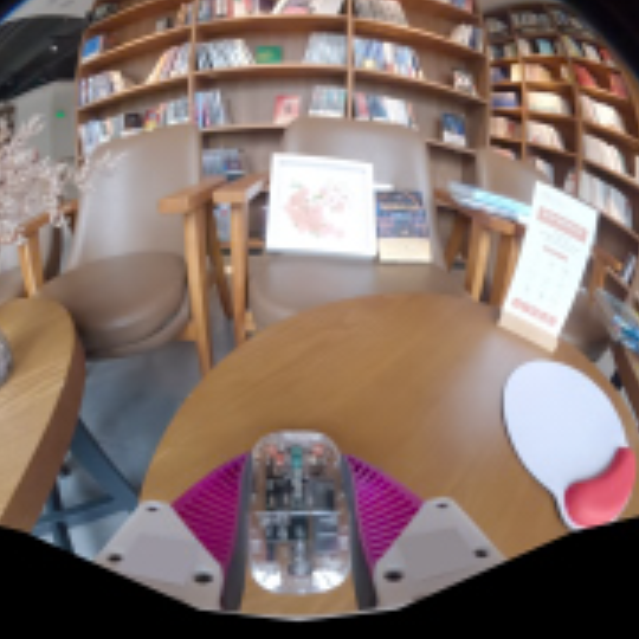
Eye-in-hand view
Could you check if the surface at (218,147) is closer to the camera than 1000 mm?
No

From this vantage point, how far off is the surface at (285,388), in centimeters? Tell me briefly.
Relative to the camera, the surface at (285,388) sits at a depth of 28.6 cm.

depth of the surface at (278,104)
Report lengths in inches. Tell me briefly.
The distance between the lens and the surface at (278,104) is 62.4 in.

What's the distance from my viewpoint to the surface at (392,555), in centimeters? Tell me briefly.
In camera coordinates, the surface at (392,555) has a depth of 6.8 cm.

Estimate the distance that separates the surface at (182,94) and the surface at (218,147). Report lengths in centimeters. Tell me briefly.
Straight-line distance, the surface at (182,94) to the surface at (218,147): 48.4 cm.

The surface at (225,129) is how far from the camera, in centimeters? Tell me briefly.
The surface at (225,129) has a depth from the camera of 148.2 cm.

